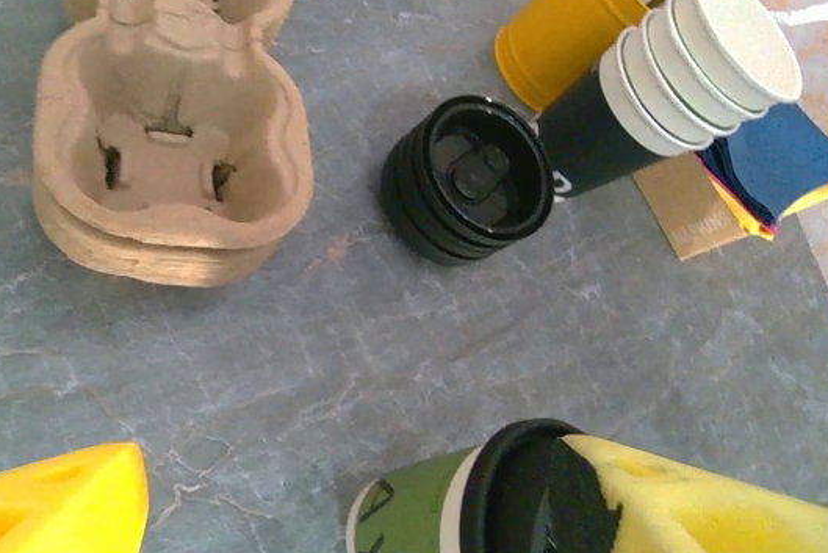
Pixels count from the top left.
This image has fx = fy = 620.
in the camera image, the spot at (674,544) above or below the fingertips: below
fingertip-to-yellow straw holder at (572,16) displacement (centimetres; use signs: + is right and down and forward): (+15.9, -2.8, +39.1)
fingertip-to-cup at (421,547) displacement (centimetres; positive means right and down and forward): (+2.9, +13.1, +8.9)
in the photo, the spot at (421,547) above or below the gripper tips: below
